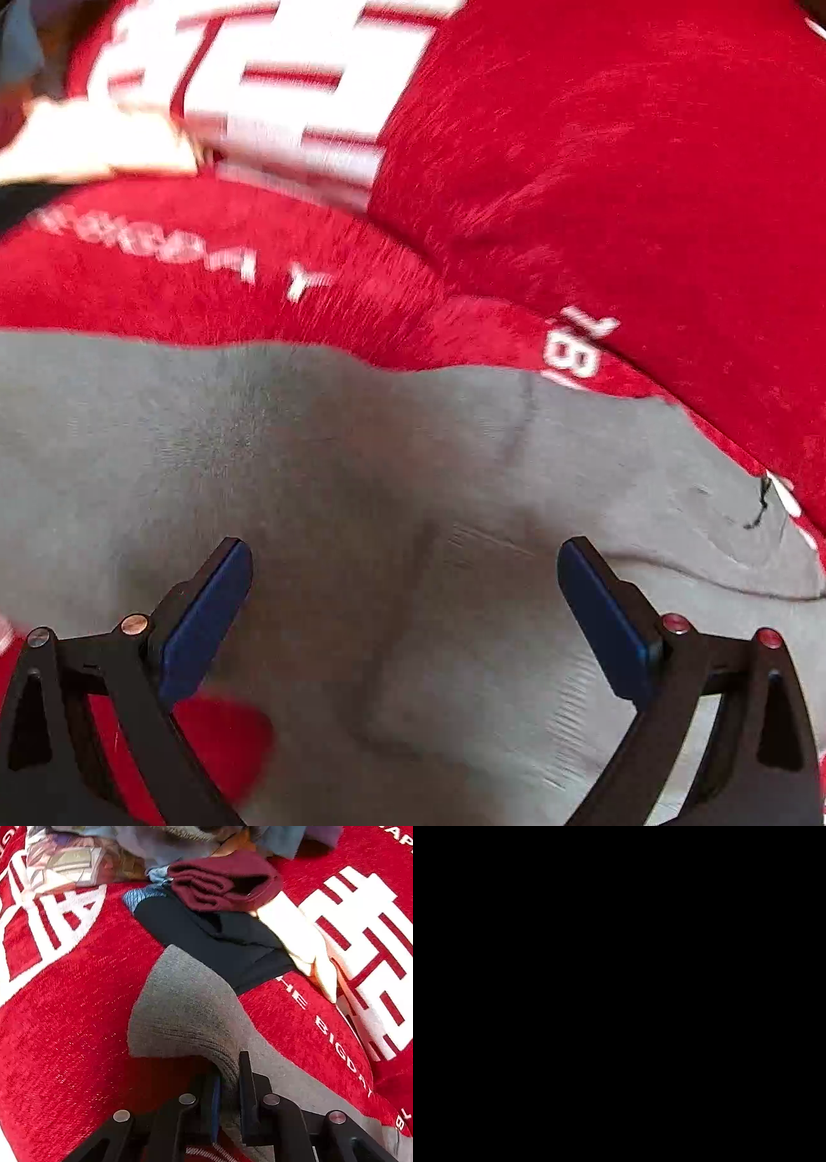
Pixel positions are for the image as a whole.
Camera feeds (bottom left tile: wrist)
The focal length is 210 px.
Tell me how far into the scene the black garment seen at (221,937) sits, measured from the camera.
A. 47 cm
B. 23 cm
B. 23 cm

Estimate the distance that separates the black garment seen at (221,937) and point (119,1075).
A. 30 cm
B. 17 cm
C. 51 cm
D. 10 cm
B. 17 cm

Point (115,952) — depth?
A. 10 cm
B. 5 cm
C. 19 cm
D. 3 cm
C. 19 cm

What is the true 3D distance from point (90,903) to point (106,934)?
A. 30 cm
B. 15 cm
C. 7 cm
C. 7 cm

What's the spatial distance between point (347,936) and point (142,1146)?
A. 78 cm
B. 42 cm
B. 42 cm

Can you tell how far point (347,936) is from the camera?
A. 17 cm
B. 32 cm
B. 32 cm

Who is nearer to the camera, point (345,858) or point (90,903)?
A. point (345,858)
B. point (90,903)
B. point (90,903)

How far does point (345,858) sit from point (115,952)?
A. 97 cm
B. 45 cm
B. 45 cm

